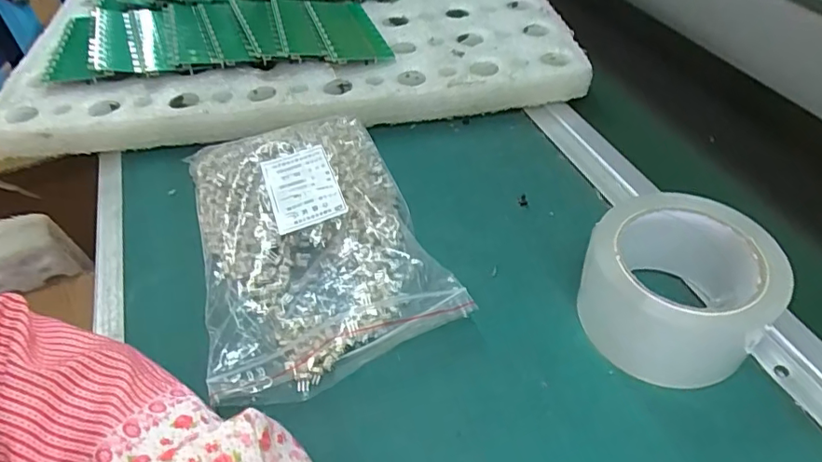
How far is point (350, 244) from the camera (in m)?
0.373
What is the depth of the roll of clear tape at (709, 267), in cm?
32.9
